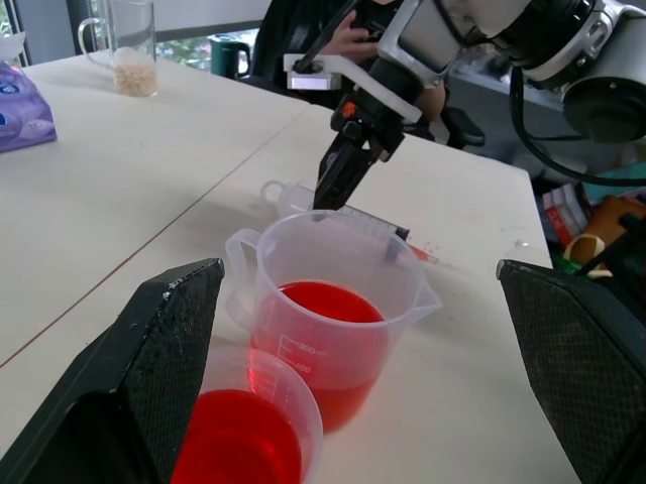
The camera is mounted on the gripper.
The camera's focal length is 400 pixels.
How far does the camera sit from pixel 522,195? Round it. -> 23 in
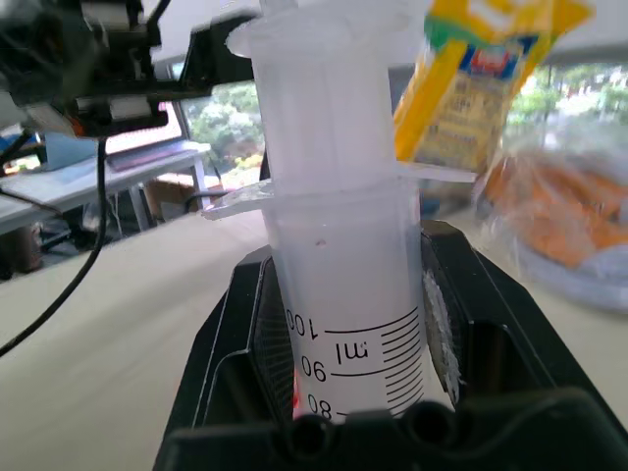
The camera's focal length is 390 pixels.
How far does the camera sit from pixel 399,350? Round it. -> 3 in
